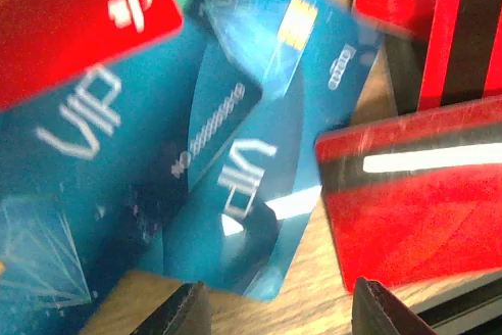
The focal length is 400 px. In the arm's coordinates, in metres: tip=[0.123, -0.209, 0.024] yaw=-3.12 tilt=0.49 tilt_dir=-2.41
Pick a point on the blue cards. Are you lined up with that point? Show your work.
Blue cards: at (153, 166)
Going straight down, the gripper lands at: (257, 276)
Offset right in the image ≈ -0.026 m
Offset up in the image ≈ 0.033 m
Image right, in the arm's axes = (cos(yaw), sin(yaw)) = (cos(-3.12), sin(-3.12)) = (-1.000, -0.022)
Image up, in the arm's axes = (-sin(yaw), cos(yaw)) = (0.022, -1.000)
Move = offset right × image right + offset up × image up = -0.026 × (-1.000, -0.022) + 0.033 × (0.022, -1.000) = (0.027, -0.032) m
Target = tip + move = (0.123, -0.209) + (0.027, -0.032) = (0.150, -0.241) m
Length of the move = √(0.027² + (-0.032)²) = 0.042 m
Lined up (within 0.02 m)? 0.042 ≥ 0.02, so no
